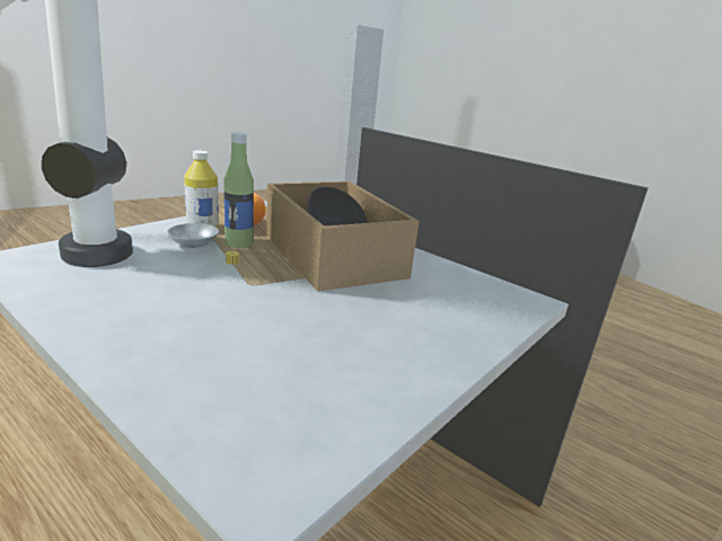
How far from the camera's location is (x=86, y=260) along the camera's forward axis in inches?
34.61

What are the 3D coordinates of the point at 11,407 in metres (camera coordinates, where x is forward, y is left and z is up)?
(1.688, 1.200, -0.471)

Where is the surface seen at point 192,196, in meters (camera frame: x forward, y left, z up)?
(1.054, 0.362, 0.159)

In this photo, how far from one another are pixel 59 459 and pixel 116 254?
0.980m

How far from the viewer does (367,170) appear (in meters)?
1.620

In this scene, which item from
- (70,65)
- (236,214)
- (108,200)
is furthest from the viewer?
(236,214)

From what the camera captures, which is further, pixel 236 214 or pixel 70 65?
pixel 236 214

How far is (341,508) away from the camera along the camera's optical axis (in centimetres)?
48.2

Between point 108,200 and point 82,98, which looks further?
point 108,200

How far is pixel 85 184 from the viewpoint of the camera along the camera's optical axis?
83.1cm

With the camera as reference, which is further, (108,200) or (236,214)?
(236,214)

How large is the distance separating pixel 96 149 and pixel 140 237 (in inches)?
9.58

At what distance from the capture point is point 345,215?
107.9cm

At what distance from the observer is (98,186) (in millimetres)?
851

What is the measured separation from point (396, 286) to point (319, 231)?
0.634ft

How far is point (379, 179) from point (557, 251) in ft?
1.986

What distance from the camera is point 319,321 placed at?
788 millimetres

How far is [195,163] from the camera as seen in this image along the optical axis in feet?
3.427

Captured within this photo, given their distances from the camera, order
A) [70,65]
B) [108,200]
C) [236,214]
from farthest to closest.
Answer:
[236,214]
[108,200]
[70,65]

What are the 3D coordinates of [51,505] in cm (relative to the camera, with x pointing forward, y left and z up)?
(136.0, 85.7, -65.1)

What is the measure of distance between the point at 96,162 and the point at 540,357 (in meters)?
1.182

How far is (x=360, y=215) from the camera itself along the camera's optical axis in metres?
1.070

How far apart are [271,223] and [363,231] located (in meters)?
0.287
